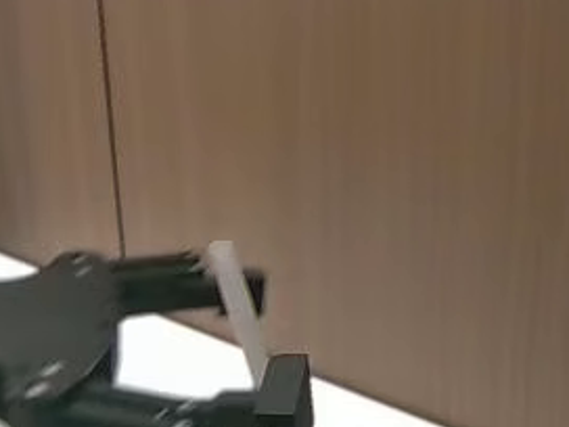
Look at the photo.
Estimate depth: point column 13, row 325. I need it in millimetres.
About 273 millimetres from the camera.
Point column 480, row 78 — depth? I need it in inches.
That's 18.3 inches.
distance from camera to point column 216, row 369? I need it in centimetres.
It's roughly 64.2 centimetres from the lens.
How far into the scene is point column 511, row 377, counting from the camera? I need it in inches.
Depth: 20.0 inches.
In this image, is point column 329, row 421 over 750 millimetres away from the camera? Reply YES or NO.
NO
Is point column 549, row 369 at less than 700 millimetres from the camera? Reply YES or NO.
YES
